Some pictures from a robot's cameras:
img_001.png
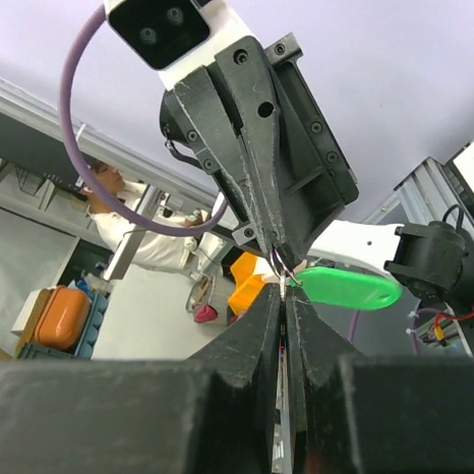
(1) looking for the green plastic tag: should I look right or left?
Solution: right
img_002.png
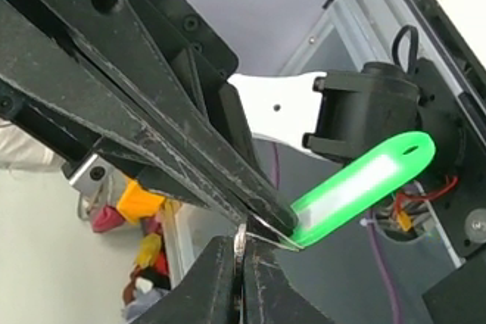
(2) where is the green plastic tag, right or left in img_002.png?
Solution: right
